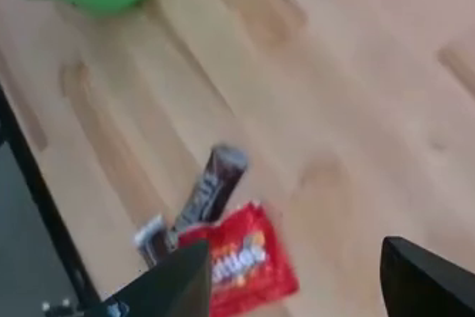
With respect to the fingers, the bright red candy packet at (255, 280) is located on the left.
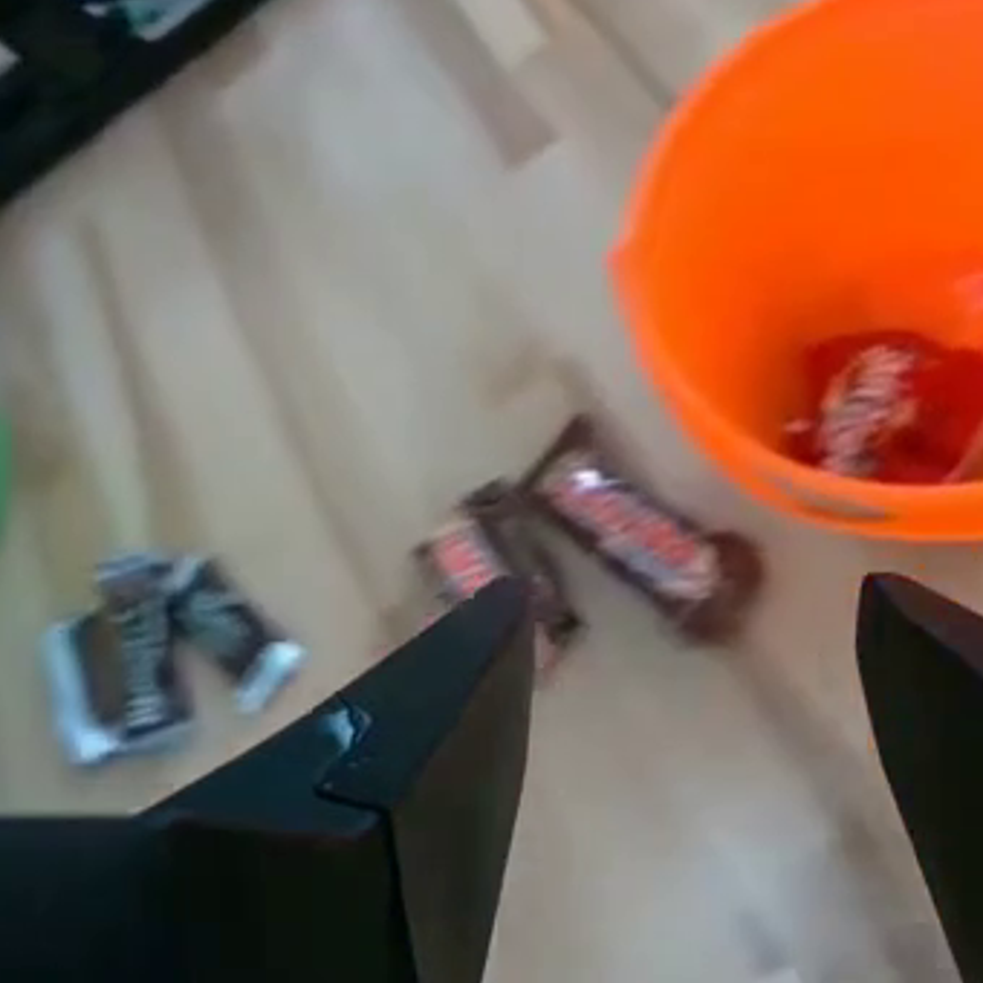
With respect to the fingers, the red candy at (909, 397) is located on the right.
